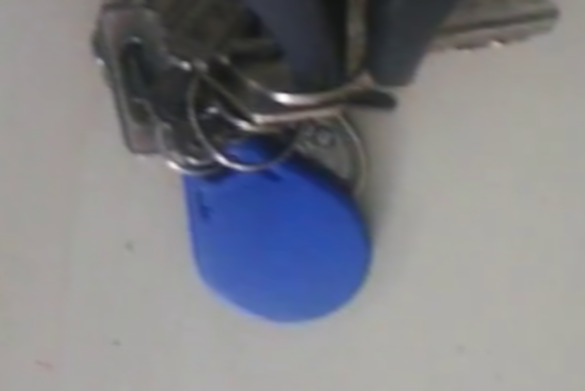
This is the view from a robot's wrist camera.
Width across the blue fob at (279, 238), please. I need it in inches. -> 1.2
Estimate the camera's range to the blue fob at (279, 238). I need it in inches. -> 5.6
